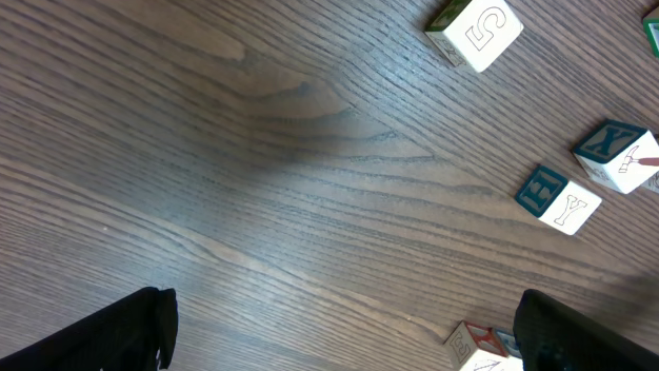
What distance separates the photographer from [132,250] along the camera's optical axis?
0.230 metres

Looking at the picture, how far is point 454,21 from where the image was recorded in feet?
0.535

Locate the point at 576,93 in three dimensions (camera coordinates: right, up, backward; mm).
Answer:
(157, 59, -215)

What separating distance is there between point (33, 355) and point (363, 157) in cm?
18.2

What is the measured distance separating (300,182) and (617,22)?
0.698 ft

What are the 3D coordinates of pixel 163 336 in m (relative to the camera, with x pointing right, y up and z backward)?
(-0.044, -0.040, -0.091)

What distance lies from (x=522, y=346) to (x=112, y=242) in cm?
23.9

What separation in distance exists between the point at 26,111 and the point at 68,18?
2.29 inches

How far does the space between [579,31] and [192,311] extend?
0.317 meters

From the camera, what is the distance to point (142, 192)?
0.214m

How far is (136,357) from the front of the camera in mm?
84

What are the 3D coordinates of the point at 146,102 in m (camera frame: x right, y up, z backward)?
(-0.103, 0.047, -0.193)

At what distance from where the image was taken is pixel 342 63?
19.5cm

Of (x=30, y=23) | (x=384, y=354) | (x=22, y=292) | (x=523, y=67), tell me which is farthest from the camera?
(x=384, y=354)

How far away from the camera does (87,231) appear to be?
221 mm

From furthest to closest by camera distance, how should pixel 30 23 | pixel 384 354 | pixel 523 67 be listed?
pixel 384 354, pixel 523 67, pixel 30 23

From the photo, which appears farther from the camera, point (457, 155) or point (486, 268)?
point (486, 268)

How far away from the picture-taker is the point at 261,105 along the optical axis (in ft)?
0.655

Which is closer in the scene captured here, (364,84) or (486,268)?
(364,84)

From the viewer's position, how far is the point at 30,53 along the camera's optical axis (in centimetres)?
17.8

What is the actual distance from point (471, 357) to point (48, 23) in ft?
1.118

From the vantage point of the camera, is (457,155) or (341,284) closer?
(457,155)

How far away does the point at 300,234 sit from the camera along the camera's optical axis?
23.7 centimetres
